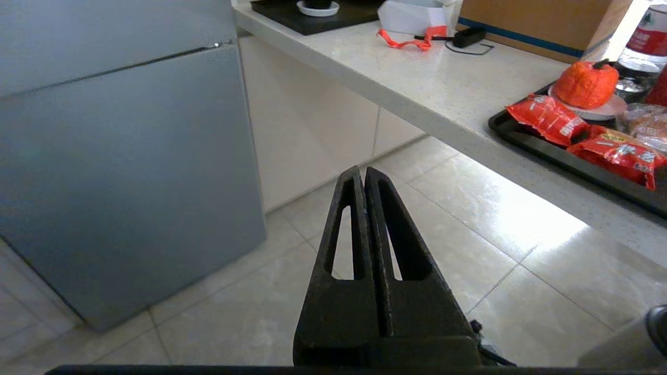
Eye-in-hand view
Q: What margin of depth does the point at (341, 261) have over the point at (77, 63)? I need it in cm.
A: Approximately 57.8 cm.
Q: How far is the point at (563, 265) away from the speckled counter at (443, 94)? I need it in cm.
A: Approximately 107.4 cm.
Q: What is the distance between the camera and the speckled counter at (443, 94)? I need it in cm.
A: Approximately 52.1 cm.
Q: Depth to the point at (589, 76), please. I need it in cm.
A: Approximately 47.3 cm.
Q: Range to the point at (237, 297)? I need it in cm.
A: Approximately 111.4 cm.
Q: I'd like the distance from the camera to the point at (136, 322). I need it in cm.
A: Approximately 105.6 cm.
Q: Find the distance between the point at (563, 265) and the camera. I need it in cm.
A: Approximately 123.3 cm.
